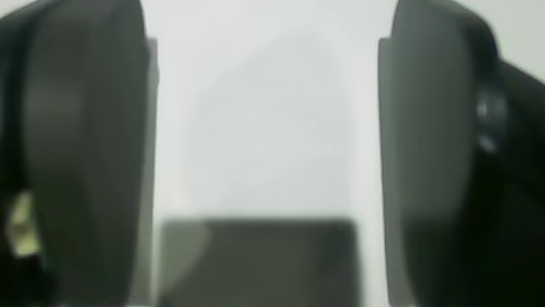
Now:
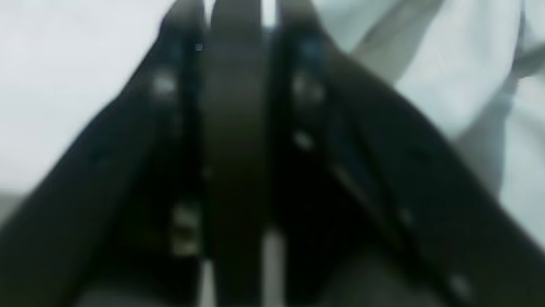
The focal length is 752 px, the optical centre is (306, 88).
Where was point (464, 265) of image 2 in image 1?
on the gripper
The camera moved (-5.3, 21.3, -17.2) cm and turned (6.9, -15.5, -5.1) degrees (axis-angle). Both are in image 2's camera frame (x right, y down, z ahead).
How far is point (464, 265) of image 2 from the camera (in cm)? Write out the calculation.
Match in image 1: it moves with the camera, so can't triangulate
Depth by eye ≈ 6.7 cm
